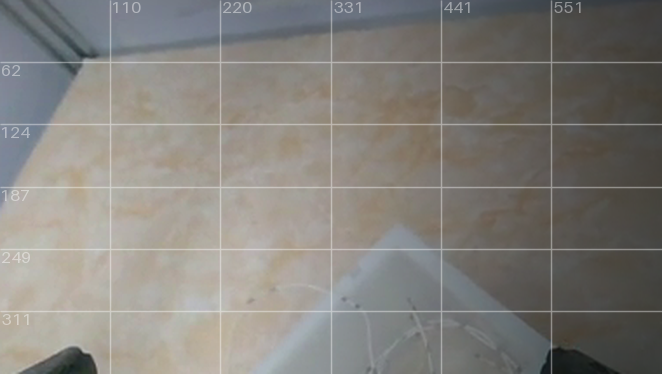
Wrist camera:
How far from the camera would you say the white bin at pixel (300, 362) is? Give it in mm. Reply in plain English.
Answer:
The distance from the camera to the white bin at pixel (300, 362) is 386 millimetres.
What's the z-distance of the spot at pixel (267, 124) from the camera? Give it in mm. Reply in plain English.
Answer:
The estimated depth of the spot at pixel (267, 124) from the camera is 621 millimetres.
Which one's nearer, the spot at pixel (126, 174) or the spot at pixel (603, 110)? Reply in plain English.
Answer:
Of the spot at pixel (126, 174) and the spot at pixel (603, 110), the camera is closer to the spot at pixel (603, 110).
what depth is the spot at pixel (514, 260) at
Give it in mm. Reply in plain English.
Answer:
In this image, the depth of the spot at pixel (514, 260) is roughly 439 millimetres.
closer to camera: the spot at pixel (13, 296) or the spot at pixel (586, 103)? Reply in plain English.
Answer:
Between the spot at pixel (13, 296) and the spot at pixel (586, 103), the lens is nearest to the spot at pixel (586, 103).
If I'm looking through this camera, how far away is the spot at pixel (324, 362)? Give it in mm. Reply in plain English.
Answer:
The camera depth at the spot at pixel (324, 362) is 394 millimetres.
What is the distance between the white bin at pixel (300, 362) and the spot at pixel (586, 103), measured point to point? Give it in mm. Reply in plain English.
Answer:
From the white bin at pixel (300, 362) to the spot at pixel (586, 103) it is 248 millimetres.
